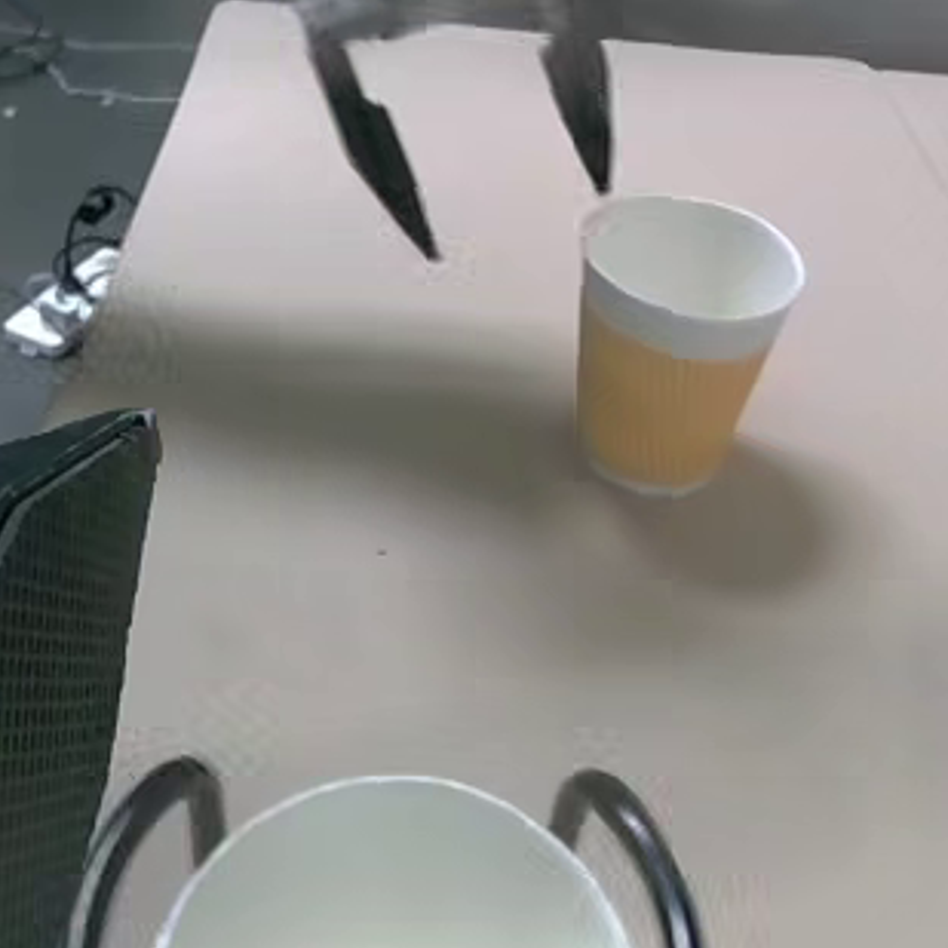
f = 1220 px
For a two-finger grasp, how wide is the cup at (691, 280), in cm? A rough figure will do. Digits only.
6
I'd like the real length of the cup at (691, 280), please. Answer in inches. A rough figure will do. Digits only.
4
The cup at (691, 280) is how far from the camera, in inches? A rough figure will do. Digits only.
17
